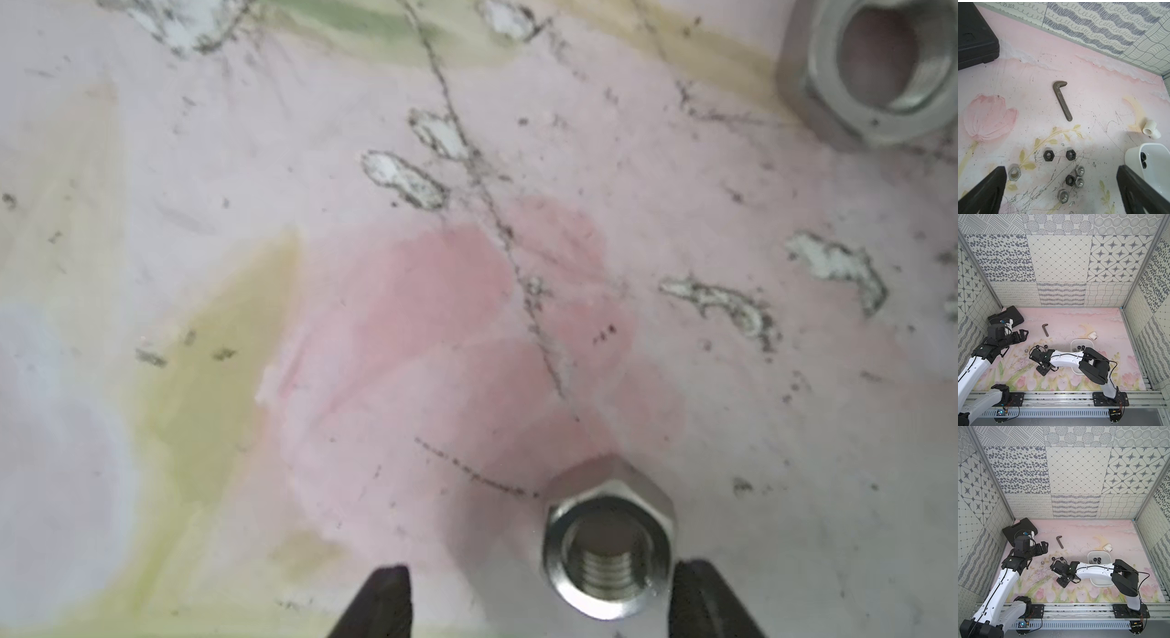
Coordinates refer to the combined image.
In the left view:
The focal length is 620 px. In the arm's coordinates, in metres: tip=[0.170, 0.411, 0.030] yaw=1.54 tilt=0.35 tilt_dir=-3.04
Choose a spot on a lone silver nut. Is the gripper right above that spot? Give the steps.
Lone silver nut: pixel (607, 537)
Where the gripper would land: (540, 575)
Offset right in the image ≈ 0.011 m
Offset up in the image ≈ 0.005 m
Image right, in the arm's axes = (cos(yaw), sin(yaw)) = (cos(1.54), sin(1.54)) = (0.031, 1.000)
Image up, in the arm's axes = (-sin(yaw), cos(yaw)) = (-1.000, 0.031)
Move = offset right × image right + offset up × image up = 0.011 × (0.031, 1.000) + 0.005 × (-1.000, 0.031) = (-0.005, 0.011) m
Goal = tip + move = (0.170, 0.411) + (-0.005, 0.011) = (0.165, 0.422) m
Length of the move = √((-0.005)² + 0.011²) = 0.012 m
Lined up (within 0.02 m)? 0.012 < 0.02, so yes
